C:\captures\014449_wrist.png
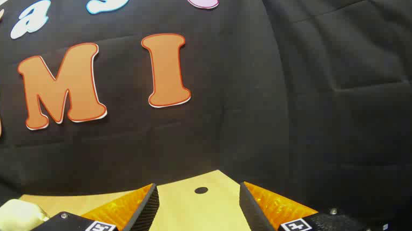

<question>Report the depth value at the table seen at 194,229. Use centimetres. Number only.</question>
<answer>39</answer>
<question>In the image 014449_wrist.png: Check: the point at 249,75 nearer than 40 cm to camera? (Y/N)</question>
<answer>N</answer>
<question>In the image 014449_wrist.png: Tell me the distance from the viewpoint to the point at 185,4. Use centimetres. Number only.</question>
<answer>62</answer>
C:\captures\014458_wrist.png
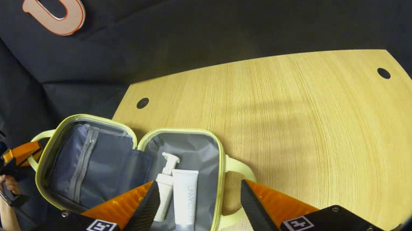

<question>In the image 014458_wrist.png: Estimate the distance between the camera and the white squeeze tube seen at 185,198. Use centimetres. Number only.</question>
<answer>32</answer>
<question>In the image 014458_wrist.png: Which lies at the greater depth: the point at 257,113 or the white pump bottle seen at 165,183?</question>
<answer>point at 257,113</answer>
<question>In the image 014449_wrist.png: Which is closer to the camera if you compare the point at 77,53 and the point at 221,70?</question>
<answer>point at 77,53</answer>
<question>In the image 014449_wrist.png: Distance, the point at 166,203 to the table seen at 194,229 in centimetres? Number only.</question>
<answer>19</answer>
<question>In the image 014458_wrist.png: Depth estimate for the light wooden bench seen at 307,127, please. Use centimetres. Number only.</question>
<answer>37</answer>
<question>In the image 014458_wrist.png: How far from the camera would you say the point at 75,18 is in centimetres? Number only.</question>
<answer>34</answer>
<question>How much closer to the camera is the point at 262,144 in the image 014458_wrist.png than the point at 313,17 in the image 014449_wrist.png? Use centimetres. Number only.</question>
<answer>14</answer>
